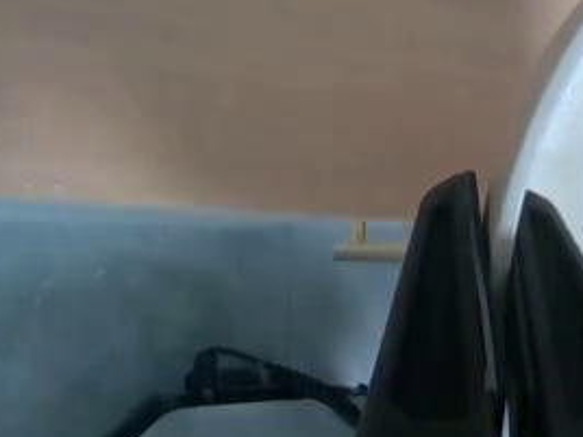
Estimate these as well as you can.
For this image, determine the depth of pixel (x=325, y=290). 1014mm
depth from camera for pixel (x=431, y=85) 196mm
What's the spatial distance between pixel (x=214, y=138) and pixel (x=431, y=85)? 63mm
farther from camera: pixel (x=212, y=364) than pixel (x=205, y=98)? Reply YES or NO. YES
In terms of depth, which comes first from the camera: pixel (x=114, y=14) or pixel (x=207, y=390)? Pixel (x=114, y=14)
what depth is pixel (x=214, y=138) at 176mm
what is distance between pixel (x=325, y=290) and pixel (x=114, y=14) 865mm
